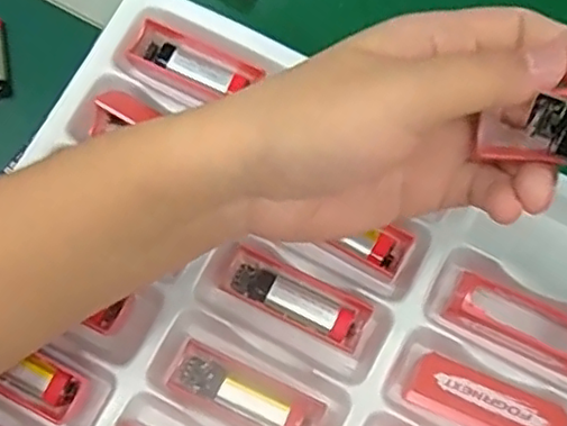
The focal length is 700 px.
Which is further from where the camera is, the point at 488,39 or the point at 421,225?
the point at 421,225

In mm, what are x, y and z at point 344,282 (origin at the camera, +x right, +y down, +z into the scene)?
(32, 38, 379)

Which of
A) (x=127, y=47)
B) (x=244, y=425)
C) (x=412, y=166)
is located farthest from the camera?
(x=127, y=47)

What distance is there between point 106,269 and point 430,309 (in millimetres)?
191

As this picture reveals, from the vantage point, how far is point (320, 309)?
375mm

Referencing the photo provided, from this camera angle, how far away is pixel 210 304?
14.99 inches

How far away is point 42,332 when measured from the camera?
1.009ft

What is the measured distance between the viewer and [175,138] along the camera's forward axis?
0.26 meters

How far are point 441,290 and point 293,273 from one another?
0.09 m

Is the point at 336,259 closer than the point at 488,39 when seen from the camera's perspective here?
No

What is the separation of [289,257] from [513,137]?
0.464 feet

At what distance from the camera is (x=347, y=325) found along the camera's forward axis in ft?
1.22

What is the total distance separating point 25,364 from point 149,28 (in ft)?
0.67

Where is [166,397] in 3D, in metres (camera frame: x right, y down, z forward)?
(-0.060, 0.095, 0.355)

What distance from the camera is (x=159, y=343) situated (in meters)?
0.36

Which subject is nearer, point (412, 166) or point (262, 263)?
point (412, 166)

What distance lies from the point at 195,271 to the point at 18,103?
16.6 cm

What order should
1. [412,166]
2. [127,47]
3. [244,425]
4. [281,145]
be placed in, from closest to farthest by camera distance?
[281,145]
[412,166]
[244,425]
[127,47]

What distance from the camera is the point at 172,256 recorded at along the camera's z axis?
0.29 m

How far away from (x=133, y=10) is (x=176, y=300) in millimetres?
177

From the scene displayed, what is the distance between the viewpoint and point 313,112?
0.24 m

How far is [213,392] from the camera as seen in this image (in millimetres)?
362

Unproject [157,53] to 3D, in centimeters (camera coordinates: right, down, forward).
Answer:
(-7.5, -9.4, 42.0)
